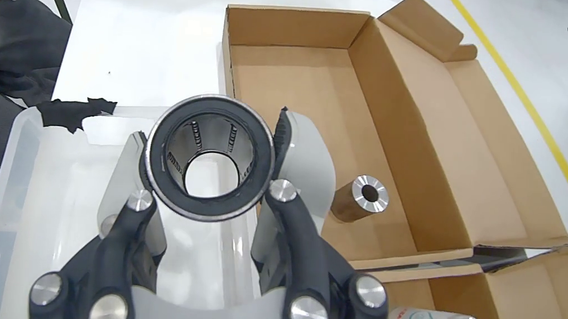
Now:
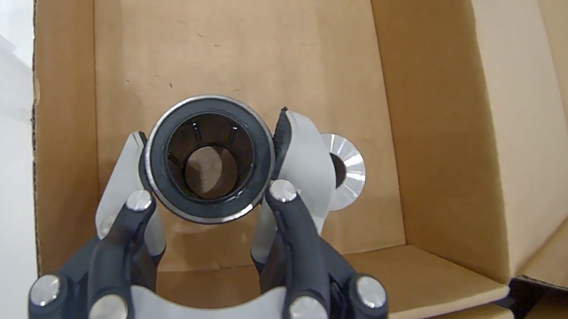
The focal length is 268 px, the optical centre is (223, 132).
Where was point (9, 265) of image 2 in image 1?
[177, 260]
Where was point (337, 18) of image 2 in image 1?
[355, 125]
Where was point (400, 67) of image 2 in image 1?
[394, 150]
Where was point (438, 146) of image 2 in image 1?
[421, 188]
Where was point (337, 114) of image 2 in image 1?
[363, 175]
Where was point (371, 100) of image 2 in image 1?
[380, 168]
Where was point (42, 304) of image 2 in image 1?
on the gripper
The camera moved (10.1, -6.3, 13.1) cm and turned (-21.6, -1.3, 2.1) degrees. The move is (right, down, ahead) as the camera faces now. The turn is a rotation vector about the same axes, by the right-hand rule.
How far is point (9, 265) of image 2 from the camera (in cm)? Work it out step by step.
In image 1: (177, 260)
Lens distortion: too large to triangulate
Depth ≈ 16.5 cm
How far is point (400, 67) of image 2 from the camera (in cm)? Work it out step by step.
In image 1: (394, 150)
Lens distortion: too large to triangulate
Depth ≈ 17.2 cm
